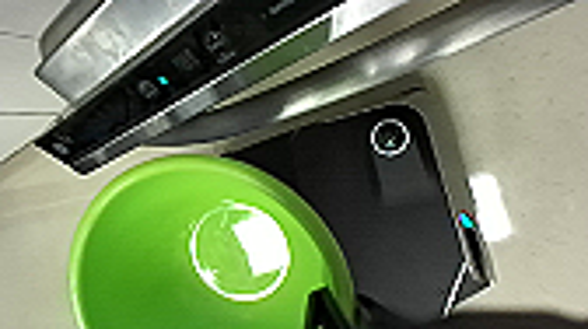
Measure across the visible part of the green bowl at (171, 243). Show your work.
True span: about 13.4 cm
Edges: (75, 243), (334, 243)
Span in the image = 334 - 75 = 259 px
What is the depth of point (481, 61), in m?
0.643
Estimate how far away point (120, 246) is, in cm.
17.6
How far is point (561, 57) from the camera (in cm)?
59.0
